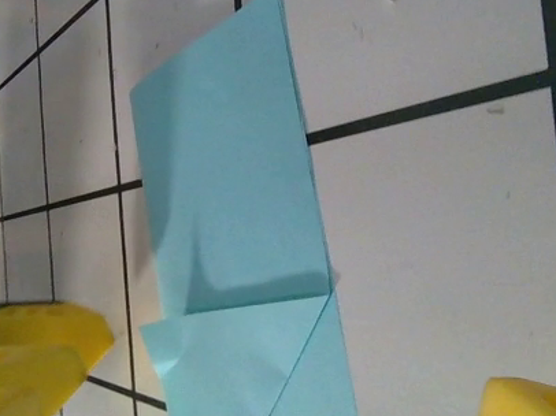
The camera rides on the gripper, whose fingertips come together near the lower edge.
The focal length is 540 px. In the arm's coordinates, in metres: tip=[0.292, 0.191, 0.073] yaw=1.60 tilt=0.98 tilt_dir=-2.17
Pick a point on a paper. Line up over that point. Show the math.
Paper: at (247, 349)
Spot straight below the gripper: (452, 356)
Error right in the image ≈ -0.079 m
Error up in the image ≈ -0.010 m
Image right, in the arm's axes = (cos(yaw), sin(yaw)) = (cos(1.60), sin(1.60)) = (-0.029, 1.000)
Image up, in the arm's axes = (-sin(yaw), cos(yaw)) = (-1.000, -0.029)
Move = error right × image right + error up × image up = -0.079 × (-0.029, 1.000) + (-0.010) × (-1.000, -0.029) = (0.012, -0.079) m
New position = tip + move = (0.292, 0.191) + (0.012, -0.079) = (0.304, 0.112) m
Distance to move = √(0.012² + (-0.079)²) = 0.080 m
Lined up already (within 0.02 m)? 0.080 ≥ 0.02, so no
